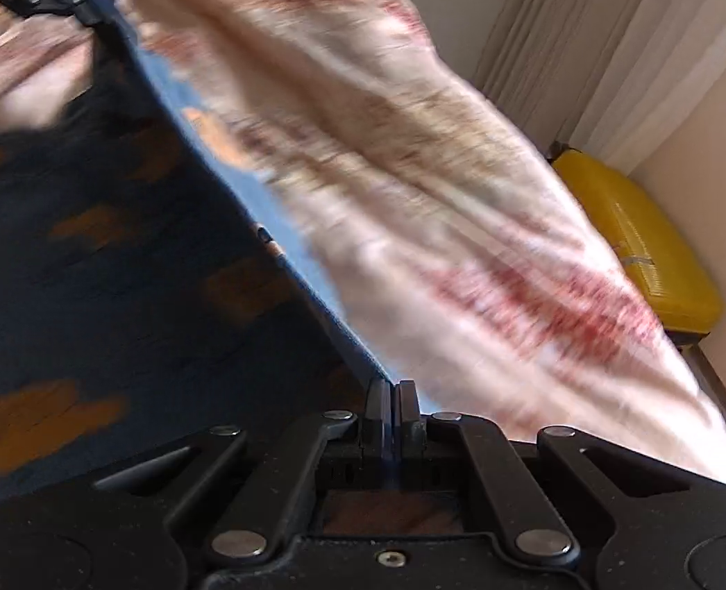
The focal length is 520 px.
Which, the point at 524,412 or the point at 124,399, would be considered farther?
the point at 524,412

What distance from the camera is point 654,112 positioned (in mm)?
1332

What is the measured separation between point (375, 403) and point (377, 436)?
15mm

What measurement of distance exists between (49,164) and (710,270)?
159.3 centimetres

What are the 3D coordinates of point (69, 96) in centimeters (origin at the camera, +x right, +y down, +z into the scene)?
(-28.7, -18.7, 42.0)

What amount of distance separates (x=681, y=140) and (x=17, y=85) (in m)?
1.654

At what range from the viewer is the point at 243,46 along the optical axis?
1.790 ft

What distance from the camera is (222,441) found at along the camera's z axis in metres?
0.083

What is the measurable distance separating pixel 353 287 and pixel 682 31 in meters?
1.483

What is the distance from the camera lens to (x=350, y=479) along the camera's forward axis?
94 millimetres

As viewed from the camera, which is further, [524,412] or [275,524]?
[524,412]

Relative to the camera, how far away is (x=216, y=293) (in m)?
0.310

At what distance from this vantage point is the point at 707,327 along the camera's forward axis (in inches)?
49.87

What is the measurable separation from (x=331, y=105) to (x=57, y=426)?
0.376 m

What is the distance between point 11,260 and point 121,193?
9.3 cm

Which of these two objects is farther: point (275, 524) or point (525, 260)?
point (525, 260)

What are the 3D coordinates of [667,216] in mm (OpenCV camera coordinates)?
(965, -241, 1442)

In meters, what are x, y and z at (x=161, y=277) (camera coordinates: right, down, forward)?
(-0.125, -0.010, 0.307)

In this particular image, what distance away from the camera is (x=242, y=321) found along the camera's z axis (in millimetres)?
304

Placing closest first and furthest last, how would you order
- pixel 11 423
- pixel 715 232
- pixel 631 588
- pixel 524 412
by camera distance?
pixel 631 588 < pixel 11 423 < pixel 524 412 < pixel 715 232

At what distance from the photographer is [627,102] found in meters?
1.431

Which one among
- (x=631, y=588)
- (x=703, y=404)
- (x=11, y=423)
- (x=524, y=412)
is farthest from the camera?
(x=703, y=404)

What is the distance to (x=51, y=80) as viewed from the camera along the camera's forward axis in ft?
1.361
